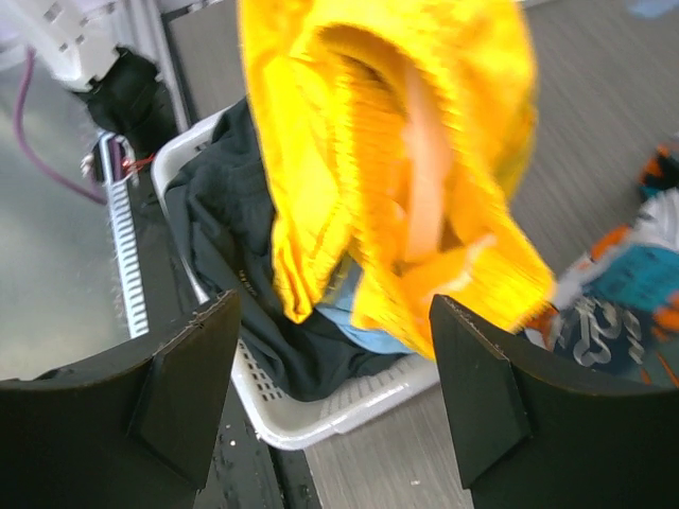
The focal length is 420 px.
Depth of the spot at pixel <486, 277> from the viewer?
It's roughly 7.6 inches from the lens.
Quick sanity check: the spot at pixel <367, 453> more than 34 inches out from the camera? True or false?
False
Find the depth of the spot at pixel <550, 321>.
Maybe 14.1 inches.
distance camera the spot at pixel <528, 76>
Depth: 7.9 inches.
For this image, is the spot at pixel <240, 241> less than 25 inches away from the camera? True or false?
True
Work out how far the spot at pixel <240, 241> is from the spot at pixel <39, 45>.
It's about 10.6 inches.
